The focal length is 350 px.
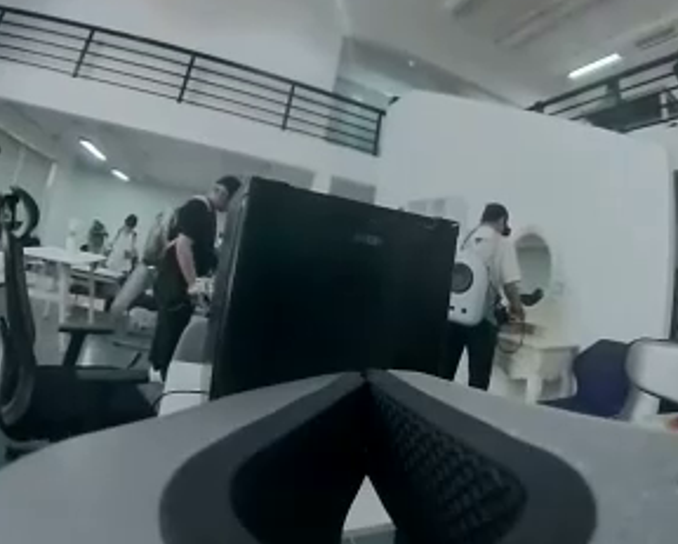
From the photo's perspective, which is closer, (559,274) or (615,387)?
(615,387)

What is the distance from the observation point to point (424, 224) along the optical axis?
2.103 ft

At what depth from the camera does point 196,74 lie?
4.23 m

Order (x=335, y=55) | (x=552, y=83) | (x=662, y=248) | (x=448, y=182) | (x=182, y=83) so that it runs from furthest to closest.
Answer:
(x=552, y=83), (x=335, y=55), (x=182, y=83), (x=448, y=182), (x=662, y=248)

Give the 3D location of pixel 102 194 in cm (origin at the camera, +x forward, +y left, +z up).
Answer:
(547.5, 408.4, 116.6)

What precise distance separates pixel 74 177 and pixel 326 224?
21.735ft

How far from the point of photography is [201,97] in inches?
169.58

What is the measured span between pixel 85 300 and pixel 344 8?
18.928 feet

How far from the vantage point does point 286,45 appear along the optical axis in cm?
460.6

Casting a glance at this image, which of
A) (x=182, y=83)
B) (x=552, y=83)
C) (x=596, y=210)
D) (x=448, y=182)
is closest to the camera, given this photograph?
(x=596, y=210)

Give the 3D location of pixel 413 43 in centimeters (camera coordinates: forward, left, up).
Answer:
(522.8, -126.5, 392.2)

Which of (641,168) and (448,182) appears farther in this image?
(448,182)

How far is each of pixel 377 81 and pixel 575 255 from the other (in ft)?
15.34

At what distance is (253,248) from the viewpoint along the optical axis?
21.38 inches

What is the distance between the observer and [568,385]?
7.109 feet

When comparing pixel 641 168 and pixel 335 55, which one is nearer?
pixel 641 168

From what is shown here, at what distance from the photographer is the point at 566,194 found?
228.2 cm

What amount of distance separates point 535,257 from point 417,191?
182.3cm

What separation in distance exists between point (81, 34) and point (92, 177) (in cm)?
244.9

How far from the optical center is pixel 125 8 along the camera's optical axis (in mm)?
3729

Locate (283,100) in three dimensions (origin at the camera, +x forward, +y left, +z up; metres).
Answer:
(4.690, 0.835, 2.438)

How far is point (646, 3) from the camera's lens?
348.8cm

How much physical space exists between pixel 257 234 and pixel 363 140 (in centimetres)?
510.6
